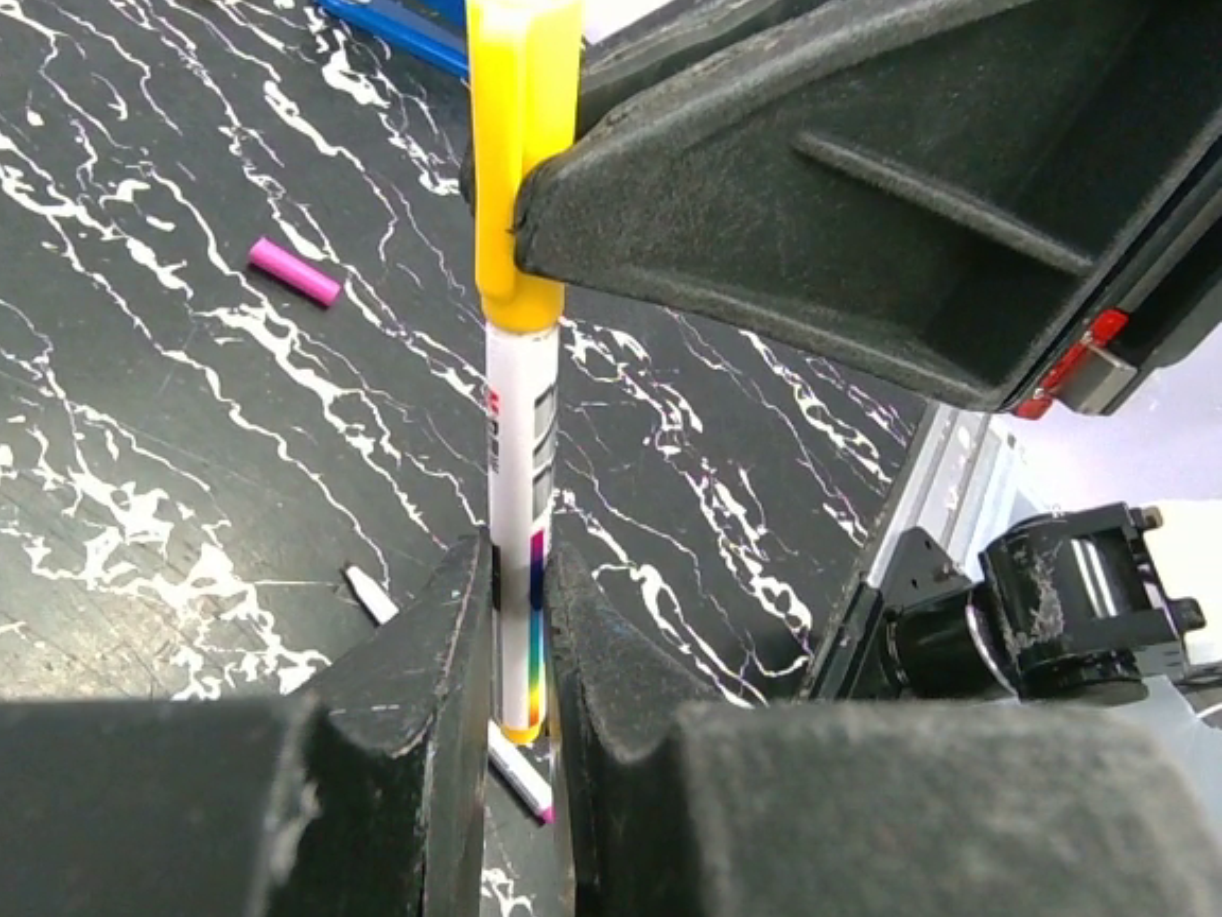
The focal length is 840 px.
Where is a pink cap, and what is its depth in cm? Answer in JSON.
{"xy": [268, 253], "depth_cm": 37.6}
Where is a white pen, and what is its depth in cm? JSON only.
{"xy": [512, 767], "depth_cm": 32.6}
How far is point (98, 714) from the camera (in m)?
0.034
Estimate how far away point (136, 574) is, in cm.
29.5
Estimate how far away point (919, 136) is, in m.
0.107
